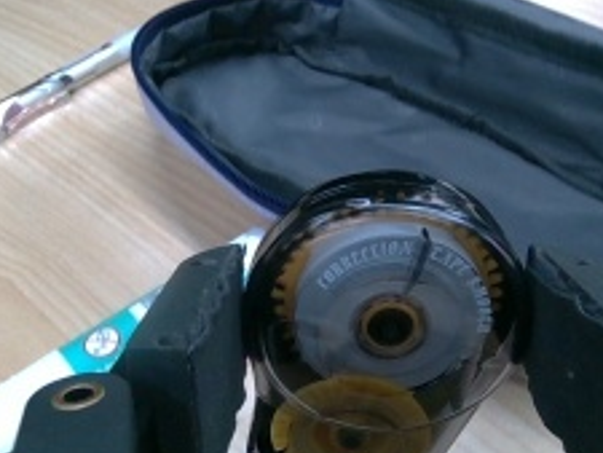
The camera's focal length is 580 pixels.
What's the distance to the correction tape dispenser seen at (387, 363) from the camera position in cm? About 8.7 centimetres.
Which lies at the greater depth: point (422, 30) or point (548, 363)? Point (422, 30).
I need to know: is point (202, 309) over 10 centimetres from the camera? No.
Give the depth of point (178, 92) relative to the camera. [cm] About 25.7 centimetres.
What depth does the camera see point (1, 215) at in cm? About 24.0 centimetres.
